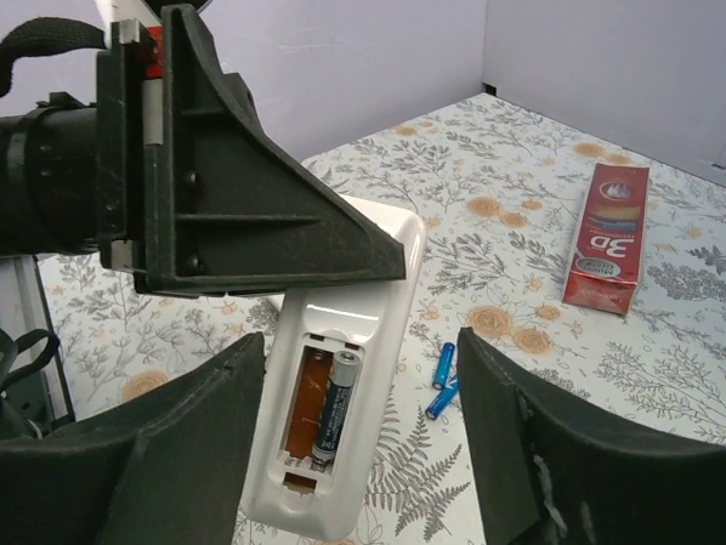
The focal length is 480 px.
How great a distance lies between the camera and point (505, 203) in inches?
22.20

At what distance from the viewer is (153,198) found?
15.7 centimetres

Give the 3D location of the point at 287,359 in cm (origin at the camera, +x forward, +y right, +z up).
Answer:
(18.0, -2.9, -3.3)

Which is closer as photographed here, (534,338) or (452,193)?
(534,338)

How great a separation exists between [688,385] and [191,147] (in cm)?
39.2

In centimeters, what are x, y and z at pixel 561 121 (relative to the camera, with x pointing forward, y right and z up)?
(74.1, 30.9, 23.4)

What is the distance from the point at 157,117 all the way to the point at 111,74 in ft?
0.064

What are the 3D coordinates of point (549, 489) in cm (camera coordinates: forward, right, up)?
(7.5, 3.0, -3.5)

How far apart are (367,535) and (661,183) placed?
1.727ft

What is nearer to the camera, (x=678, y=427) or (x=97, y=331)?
(x=678, y=427)

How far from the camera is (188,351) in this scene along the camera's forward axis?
427mm

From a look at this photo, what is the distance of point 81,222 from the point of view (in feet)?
0.587

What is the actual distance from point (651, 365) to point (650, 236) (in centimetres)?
18.0

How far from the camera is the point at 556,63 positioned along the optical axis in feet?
2.338

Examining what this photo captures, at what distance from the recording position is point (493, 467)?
106 millimetres

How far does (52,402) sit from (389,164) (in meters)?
0.467

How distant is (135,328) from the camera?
453mm

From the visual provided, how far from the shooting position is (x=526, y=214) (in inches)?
21.43

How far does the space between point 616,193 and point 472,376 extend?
1.476 ft

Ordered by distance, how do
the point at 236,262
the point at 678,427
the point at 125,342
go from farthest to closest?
the point at 125,342 → the point at 678,427 → the point at 236,262

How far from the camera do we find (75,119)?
17.7cm

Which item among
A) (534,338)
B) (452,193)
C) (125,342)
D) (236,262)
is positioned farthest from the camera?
(452,193)
